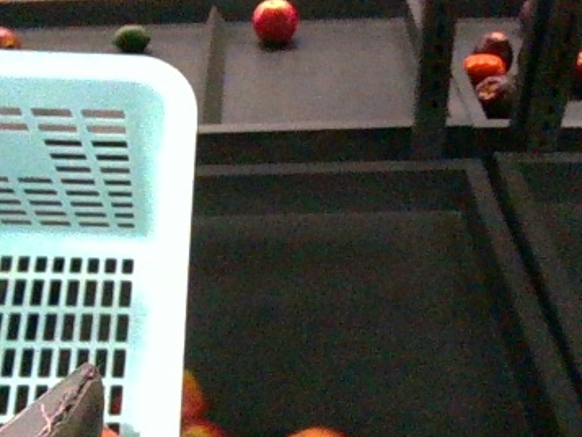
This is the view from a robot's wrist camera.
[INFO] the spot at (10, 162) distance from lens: 17.9 in
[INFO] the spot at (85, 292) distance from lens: 20.7 in
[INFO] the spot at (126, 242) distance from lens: 21.5 in
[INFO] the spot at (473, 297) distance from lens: 30.1 in
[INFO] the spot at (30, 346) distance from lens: 19.7 in
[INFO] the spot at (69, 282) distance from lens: 20.7 in
